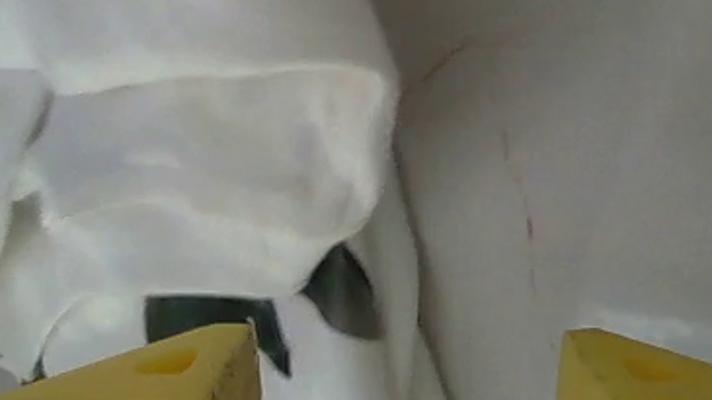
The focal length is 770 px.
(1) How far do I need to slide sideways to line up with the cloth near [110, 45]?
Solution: left 0.052m
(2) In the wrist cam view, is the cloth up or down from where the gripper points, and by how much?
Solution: up 0.020m
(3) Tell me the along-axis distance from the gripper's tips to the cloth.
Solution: about 0.053m
